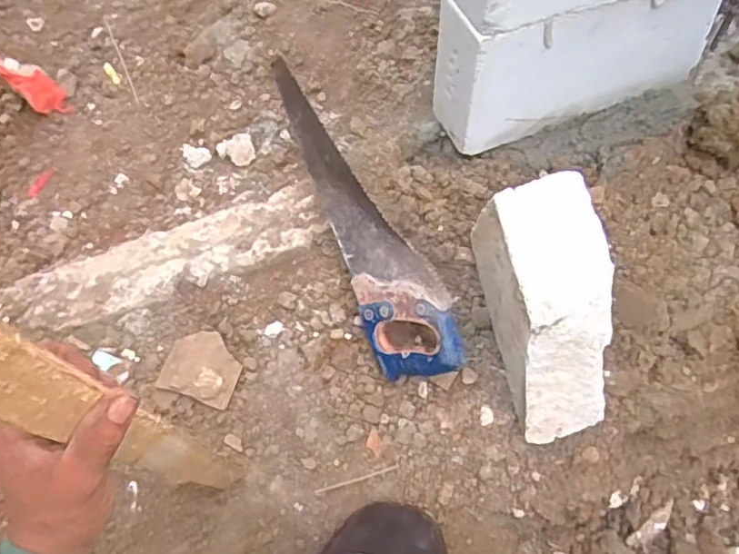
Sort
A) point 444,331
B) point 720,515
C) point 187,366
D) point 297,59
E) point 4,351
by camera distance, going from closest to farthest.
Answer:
1. point 4,351
2. point 444,331
3. point 187,366
4. point 720,515
5. point 297,59

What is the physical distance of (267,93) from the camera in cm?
96.5

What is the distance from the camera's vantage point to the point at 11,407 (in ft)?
0.935

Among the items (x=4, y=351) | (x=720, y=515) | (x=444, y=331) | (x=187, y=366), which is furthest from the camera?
(x=720, y=515)

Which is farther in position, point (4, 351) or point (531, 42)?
point (531, 42)

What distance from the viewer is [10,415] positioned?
0.951ft

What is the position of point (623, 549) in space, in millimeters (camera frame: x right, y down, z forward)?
(345, 372, 827)

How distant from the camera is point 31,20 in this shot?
3.421 feet

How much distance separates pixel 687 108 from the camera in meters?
0.864

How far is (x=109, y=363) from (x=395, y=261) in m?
0.393

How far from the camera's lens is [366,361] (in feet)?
2.574

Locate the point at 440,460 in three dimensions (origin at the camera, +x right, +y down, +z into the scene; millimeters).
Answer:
(88, 228, 745)

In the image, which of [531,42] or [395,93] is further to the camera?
[395,93]

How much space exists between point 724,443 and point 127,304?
84.7 cm

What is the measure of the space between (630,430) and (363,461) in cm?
34.1

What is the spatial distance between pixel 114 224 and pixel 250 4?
1.563 ft

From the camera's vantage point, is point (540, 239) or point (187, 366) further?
point (187, 366)

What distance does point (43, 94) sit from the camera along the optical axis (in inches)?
36.79

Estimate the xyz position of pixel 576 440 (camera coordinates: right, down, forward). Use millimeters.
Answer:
(256, 203, 749)

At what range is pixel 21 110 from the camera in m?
0.961

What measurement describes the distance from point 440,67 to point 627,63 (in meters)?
0.244

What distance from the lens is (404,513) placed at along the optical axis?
0.655 metres

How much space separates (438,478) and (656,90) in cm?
60.5
